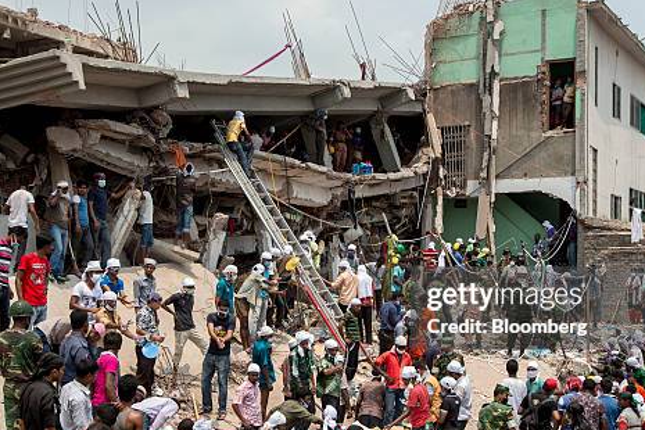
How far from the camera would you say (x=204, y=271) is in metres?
15.8

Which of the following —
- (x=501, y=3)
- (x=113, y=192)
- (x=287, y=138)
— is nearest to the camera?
(x=113, y=192)

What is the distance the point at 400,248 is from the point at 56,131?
794 cm

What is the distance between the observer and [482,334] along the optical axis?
1593 cm

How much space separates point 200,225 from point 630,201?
1490 cm

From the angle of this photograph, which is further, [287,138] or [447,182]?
[447,182]

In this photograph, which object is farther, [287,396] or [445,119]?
[445,119]

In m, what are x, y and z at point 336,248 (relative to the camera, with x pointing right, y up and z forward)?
(0.31, -0.75, 19.81)

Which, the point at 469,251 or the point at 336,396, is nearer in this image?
the point at 336,396

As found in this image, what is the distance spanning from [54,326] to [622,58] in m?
20.8

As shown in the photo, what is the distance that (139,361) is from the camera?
1018 centimetres

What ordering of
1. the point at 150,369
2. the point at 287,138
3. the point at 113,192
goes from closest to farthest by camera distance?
1. the point at 150,369
2. the point at 113,192
3. the point at 287,138

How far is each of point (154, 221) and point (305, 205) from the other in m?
3.78

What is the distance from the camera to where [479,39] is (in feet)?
77.4

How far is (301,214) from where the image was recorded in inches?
748

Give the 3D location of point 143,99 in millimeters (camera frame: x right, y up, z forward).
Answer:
(-3102, 2008, 15617)

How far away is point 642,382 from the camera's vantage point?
12687 mm

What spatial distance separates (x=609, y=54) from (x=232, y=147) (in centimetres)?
1258

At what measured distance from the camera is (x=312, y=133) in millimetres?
19955

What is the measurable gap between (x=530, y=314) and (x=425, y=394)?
6324 mm

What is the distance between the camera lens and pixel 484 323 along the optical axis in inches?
629

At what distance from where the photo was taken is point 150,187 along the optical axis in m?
15.9

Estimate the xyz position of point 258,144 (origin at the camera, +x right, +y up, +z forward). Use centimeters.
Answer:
(-125, 137, 1758)
